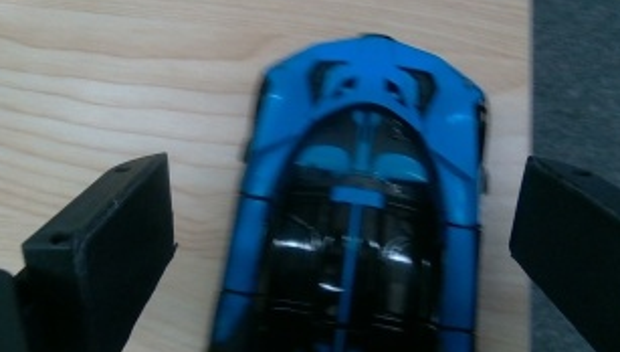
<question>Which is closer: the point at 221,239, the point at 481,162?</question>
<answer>point at 481,162</answer>
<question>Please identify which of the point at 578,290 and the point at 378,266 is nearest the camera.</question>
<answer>point at 578,290</answer>
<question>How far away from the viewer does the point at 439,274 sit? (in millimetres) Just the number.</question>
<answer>108</answer>
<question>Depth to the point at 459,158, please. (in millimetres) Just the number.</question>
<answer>117</answer>
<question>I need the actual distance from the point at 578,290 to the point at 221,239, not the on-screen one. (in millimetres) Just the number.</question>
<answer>96</answer>
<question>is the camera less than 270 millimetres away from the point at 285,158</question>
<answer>Yes.</answer>
